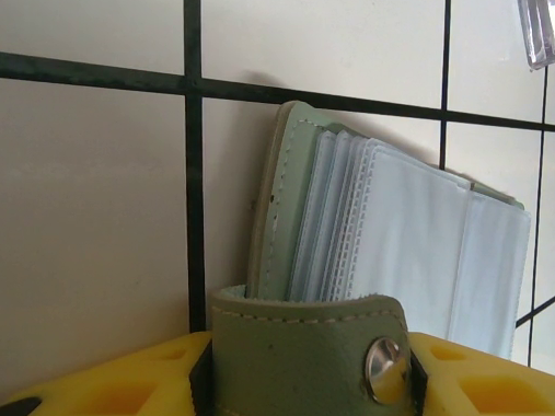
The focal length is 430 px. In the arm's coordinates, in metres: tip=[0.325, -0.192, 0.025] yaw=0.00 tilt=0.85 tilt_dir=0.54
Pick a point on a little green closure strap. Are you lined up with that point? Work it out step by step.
Little green closure strap: pixel (293, 367)
Spot straight below the gripper: (260, 330)
Offset right in the picture ~ -0.018 m (measured parallel to the ground, though from here the point appears right of the landing spot)
Offset up in the picture ~ 0.007 m (measured parallel to the ground, though from here the point appears below the landing spot)
Picture right, in the arm's axes = (cos(yaw), sin(yaw)) = (cos(0.00), sin(0.00)) = (1.000, 0.000)
Picture up, in the arm's axes = (-sin(yaw), cos(yaw)) = (0.000, 1.000)
Move = offset right * picture right + offset up * picture up = -0.018 * (1.000, 0.000) + 0.007 * (0.000, 1.000) = (-0.018, 0.007) m
New position = tip + move = (0.325, -0.192) + (-0.018, 0.007) = (0.307, -0.185) m
Length of the move = sqrt((-0.018)**2 + 0.007**2) = 0.019 m
Lined up (within 0.02 m)? 0.019 < 0.02, so yes
